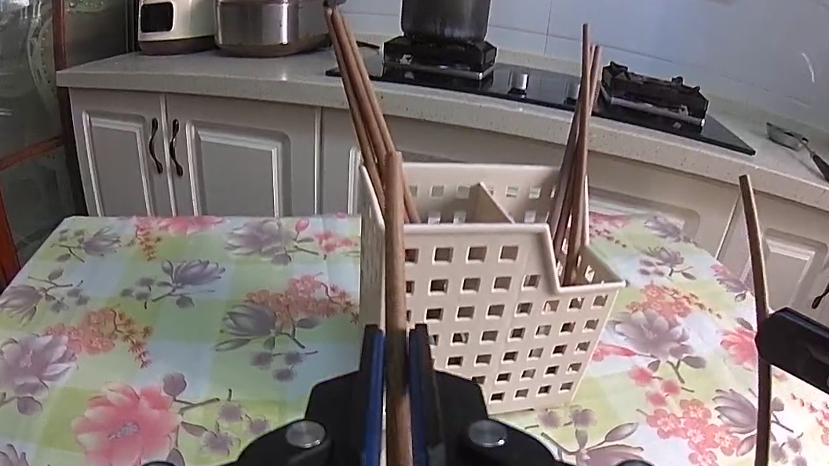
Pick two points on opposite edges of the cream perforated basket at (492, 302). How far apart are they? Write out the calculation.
Actual span ~ 16.0 cm
Edges: (513, 164), (515, 409)
Span in the image = sqrt((515 - 513)**2 + (409 - 164)**2) = 245 px
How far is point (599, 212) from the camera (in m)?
0.757
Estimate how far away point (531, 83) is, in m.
0.884
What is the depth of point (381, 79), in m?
0.849
